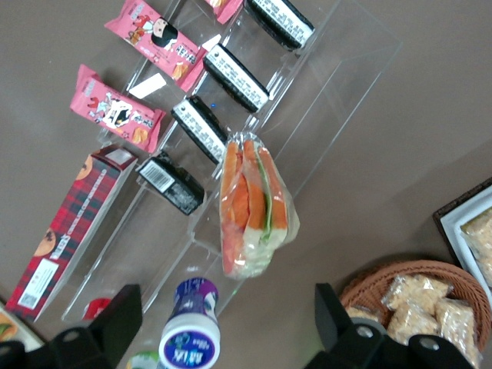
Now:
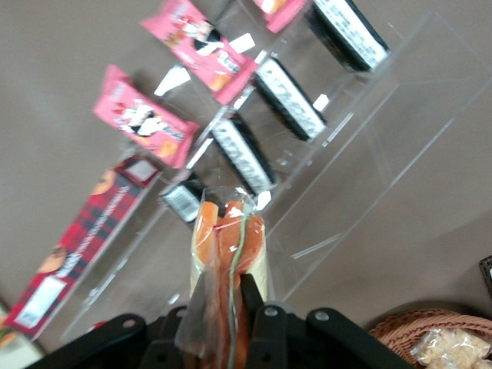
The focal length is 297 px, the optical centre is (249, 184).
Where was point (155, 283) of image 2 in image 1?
[144, 264]
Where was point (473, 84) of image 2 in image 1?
[405, 55]
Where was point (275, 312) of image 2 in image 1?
on the gripper
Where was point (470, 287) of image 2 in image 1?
[428, 237]
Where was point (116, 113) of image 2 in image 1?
[90, 107]
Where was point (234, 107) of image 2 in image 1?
[194, 91]
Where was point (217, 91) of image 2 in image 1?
[178, 80]
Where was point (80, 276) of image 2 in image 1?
[72, 256]
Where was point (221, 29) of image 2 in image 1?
[175, 25]
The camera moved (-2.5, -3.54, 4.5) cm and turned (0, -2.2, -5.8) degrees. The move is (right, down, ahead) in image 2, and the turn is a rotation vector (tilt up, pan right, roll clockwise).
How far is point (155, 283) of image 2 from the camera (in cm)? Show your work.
Match in image 1: (144, 264)
Lens distortion: small
Corrected for the turn = (144, 264) rotated by (0, 2.2, 5.8) degrees = (149, 253)
Parallax in y = 253 - 283 = -30 px
Pixels from centre = 253 - 184 = 69 px
Depth = (focal length * move down - pixels from centre * move ahead) / parallax = (297 * (-3.54) - 69 * 4.5) / (-30) = (-1051.38 - 310.5) / (-30) = -1361.88 / (-30) = 45.4 cm
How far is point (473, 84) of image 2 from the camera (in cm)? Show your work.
Match in image 1: (405, 55)
Lens distortion: small
Corrected for the turn = (405, 55) rotated by (0, 2.2, 5.8) degrees = (432, 70)
Parallax in x = 432 - 473 = -41 px
Pixels from centre = 432 - 249 = 183 px
Depth = (focal length * move right - pixels from centre * move ahead) / parallax = (297 * (-2.5) - 183 * 4.5) / (-41) = (-742.5 - 823.5) / (-41) = -1566 / (-41) = 38.2 cm
